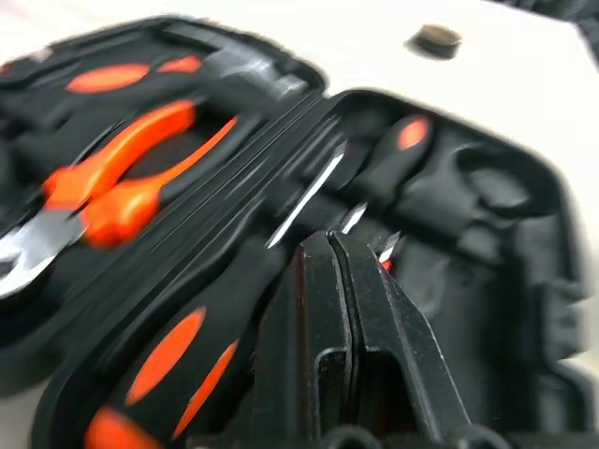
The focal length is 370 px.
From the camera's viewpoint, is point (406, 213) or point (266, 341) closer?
point (266, 341)

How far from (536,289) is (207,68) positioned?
0.620 feet

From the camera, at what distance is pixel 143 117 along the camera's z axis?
159 mm

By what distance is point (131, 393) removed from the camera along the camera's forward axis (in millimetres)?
95

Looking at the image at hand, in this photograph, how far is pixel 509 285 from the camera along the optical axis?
15.4cm

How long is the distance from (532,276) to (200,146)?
0.495ft

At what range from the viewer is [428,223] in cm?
16.8

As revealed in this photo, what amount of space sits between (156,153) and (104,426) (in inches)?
4.15

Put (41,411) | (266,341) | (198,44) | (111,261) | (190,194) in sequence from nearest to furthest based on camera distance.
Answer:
(266,341)
(41,411)
(111,261)
(190,194)
(198,44)

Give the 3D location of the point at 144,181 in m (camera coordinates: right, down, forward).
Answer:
(-0.058, -0.017, 0.141)

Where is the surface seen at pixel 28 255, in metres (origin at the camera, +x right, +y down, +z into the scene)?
(-0.079, 0.009, 0.109)

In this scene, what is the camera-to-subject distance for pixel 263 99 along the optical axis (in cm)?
19.3

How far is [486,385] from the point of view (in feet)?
0.432

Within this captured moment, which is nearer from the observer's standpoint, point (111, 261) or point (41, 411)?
point (41, 411)

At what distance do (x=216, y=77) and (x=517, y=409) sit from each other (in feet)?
0.642

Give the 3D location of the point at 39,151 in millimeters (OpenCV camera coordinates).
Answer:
(-96, -28, 138)

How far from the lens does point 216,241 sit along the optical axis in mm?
128

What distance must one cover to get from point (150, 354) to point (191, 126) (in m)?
0.113

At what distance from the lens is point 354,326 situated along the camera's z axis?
60mm

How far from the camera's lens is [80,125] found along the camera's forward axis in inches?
5.89

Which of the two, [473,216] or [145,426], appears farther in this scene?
[473,216]

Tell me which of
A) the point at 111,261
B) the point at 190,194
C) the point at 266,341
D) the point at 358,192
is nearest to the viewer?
the point at 266,341
